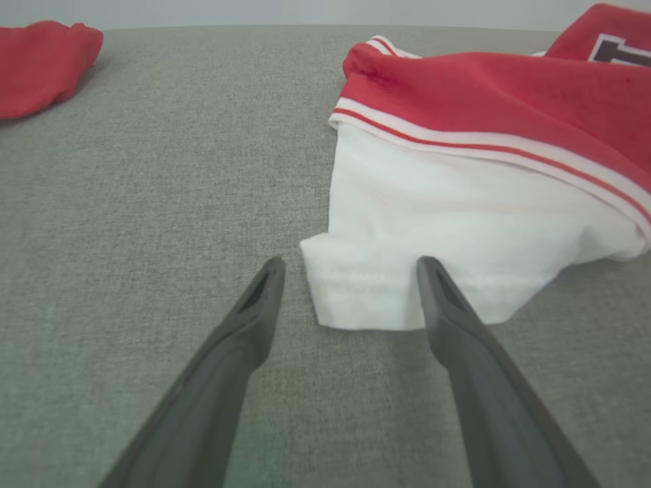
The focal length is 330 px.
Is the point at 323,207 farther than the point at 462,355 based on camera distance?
Yes

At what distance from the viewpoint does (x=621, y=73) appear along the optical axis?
0.443 ft

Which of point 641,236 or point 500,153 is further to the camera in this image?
point 500,153

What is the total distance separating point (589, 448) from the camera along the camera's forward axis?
0.308 feet

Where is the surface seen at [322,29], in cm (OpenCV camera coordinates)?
(-0.3, -18.7, 29.1)

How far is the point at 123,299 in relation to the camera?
0.125 metres

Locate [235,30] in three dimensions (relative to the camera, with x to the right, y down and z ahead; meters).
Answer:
(-0.079, -0.189, 0.300)

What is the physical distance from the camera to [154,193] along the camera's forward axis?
0.512 feet

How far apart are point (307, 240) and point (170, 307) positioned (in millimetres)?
56

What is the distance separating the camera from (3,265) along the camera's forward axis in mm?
134

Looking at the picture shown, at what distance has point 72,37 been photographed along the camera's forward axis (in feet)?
0.724

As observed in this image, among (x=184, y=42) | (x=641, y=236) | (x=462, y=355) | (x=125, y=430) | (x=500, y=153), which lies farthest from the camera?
(x=184, y=42)

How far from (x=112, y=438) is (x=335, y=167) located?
134mm

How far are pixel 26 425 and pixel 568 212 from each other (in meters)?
0.205

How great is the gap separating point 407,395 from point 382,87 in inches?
6.37

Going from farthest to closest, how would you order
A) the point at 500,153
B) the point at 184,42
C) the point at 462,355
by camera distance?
the point at 184,42
the point at 500,153
the point at 462,355

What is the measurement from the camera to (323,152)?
0.172 m

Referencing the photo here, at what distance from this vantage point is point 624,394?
0.102 m

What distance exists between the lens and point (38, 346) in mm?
114

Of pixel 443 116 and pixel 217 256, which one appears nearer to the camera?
pixel 217 256

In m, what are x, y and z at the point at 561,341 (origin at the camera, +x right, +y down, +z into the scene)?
(0.087, 0.036, 0.113)

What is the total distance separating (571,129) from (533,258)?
0.233 feet

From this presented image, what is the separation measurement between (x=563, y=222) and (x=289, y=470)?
0.126m
